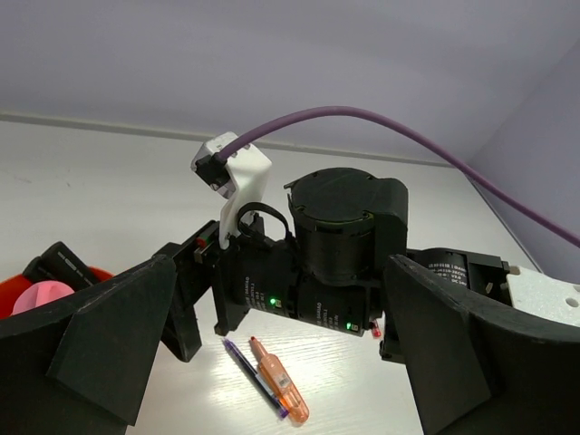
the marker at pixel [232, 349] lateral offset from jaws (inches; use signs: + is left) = 2.7
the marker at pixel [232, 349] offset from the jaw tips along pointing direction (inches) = 2.8
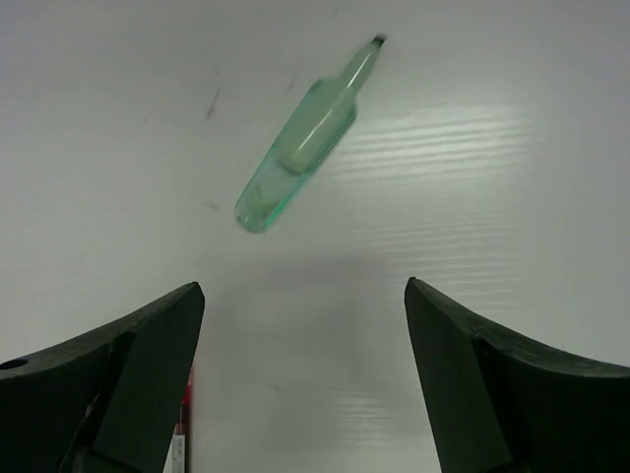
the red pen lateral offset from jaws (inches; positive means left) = 2.7
